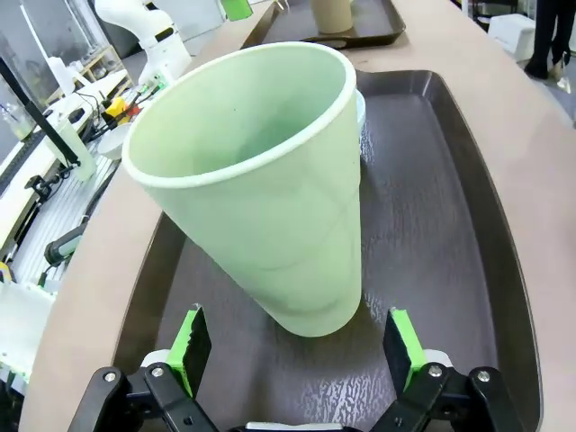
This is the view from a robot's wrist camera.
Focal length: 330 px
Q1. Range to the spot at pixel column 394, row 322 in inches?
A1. About 5.2 inches

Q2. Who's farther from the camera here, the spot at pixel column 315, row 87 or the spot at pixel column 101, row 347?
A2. The spot at pixel column 101, row 347

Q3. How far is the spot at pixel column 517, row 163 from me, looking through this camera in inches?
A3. About 10.0 inches

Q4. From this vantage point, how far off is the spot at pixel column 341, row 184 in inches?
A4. About 4.2 inches

